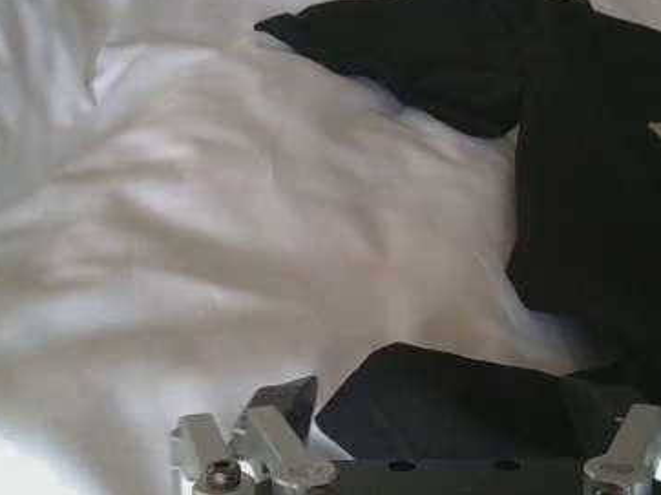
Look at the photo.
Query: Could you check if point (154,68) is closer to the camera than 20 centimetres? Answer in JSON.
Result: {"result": false}
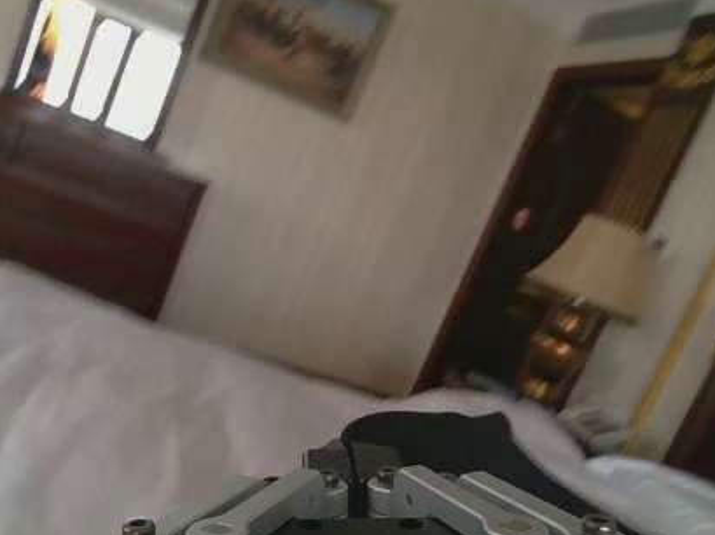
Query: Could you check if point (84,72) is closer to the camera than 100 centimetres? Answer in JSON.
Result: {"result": false}
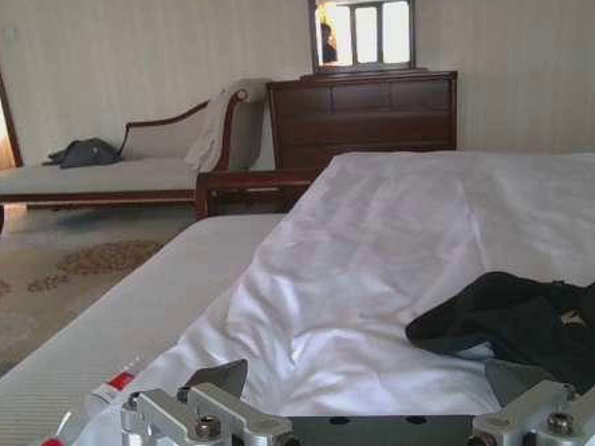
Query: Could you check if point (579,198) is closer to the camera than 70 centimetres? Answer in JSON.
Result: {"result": false}
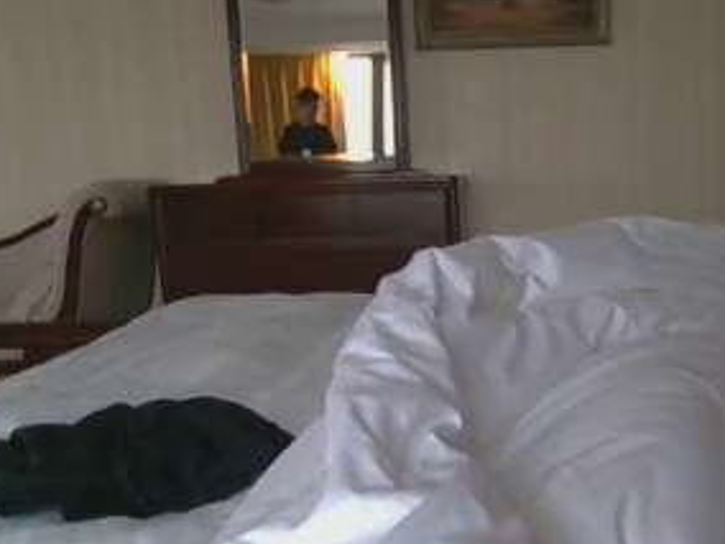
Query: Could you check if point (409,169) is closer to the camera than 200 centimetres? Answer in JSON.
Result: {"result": false}
